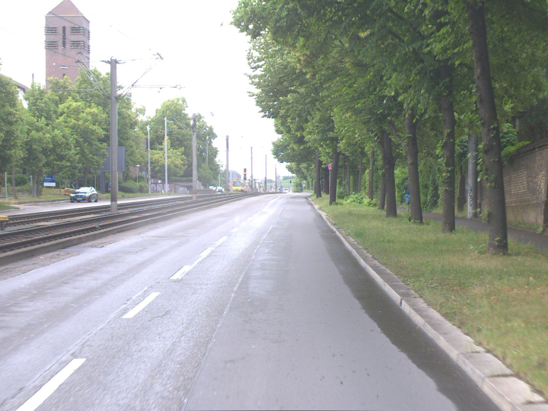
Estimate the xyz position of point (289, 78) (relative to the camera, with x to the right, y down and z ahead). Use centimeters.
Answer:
(59, -464, 4300)

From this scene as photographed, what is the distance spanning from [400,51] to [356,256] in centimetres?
738

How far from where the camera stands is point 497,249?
2219cm

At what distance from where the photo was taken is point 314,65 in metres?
39.2

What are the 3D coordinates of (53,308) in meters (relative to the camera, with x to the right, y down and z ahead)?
(-2.63, 1.22, 14.03)

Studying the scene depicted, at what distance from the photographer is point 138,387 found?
350 inches

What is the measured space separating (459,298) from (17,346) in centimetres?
544

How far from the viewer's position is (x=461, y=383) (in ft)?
29.6

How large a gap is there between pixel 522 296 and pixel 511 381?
5.46m

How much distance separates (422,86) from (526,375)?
23.6m

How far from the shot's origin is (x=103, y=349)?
10.6m

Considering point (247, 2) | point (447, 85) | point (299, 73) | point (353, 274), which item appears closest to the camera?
point (353, 274)

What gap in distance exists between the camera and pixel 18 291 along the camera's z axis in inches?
626

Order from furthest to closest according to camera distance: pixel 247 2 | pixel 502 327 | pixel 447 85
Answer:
pixel 247 2 → pixel 447 85 → pixel 502 327

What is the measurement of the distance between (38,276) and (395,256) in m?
6.97

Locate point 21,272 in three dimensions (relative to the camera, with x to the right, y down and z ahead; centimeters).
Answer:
(-412, 109, 1917)

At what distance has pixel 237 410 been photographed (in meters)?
7.93

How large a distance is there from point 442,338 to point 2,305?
5.75m

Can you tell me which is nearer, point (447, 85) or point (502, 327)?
point (502, 327)

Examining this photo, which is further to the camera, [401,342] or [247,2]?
[247,2]

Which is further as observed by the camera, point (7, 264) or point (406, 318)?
point (7, 264)

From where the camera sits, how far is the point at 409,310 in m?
14.1

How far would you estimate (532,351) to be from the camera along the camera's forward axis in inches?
367
